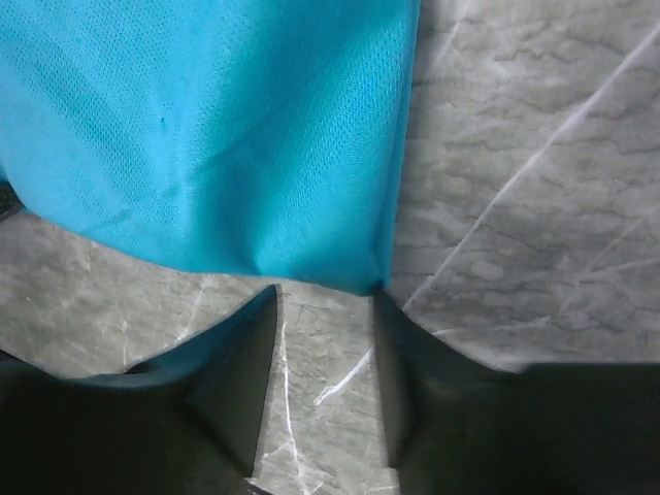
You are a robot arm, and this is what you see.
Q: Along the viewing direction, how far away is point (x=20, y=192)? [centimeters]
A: 19.1
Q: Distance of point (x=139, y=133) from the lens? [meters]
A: 0.146
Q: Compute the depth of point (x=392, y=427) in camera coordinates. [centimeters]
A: 8.5
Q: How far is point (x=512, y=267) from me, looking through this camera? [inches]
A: 5.2
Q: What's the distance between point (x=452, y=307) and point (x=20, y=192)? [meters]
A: 0.204
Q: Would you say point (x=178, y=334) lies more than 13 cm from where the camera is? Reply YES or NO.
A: YES
